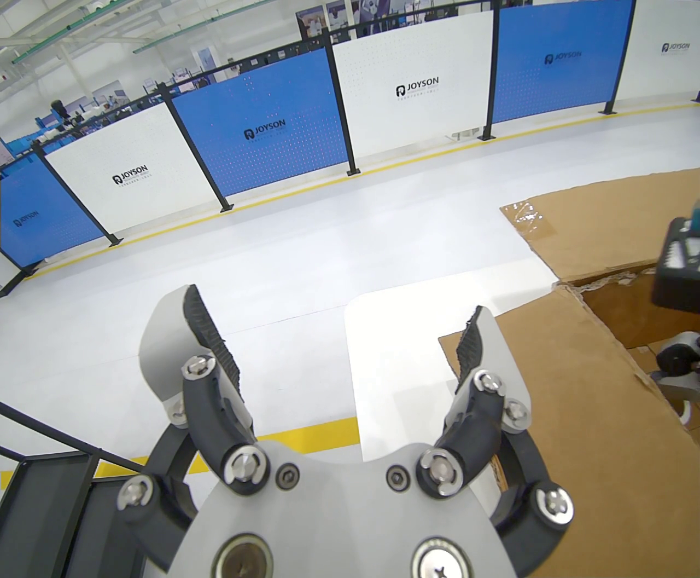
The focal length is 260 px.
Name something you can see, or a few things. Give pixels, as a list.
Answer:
- box (546, 384)

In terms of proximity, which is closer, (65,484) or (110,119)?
(65,484)

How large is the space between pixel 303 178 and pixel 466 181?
5.380 feet

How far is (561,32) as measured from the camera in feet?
6.74

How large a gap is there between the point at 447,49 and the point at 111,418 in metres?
3.58

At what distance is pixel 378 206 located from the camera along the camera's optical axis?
7.236 ft

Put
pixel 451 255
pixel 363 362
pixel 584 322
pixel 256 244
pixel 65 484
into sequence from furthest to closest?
pixel 256 244 → pixel 451 255 → pixel 65 484 → pixel 363 362 → pixel 584 322

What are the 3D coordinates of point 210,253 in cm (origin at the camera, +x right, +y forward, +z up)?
(-112.2, 225.2, 36.5)

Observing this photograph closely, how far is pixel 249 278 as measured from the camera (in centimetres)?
187.8

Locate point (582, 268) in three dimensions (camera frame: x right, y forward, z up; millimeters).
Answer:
(220, 227, 25)

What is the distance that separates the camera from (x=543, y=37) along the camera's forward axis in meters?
2.08

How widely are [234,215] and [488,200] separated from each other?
234.4 cm

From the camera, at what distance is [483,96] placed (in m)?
2.41

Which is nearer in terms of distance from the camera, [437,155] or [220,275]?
[220,275]

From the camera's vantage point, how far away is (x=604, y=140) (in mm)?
2226

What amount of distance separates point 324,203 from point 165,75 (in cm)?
407.9

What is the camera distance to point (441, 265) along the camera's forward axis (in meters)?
1.58

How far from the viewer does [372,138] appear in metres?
2.58
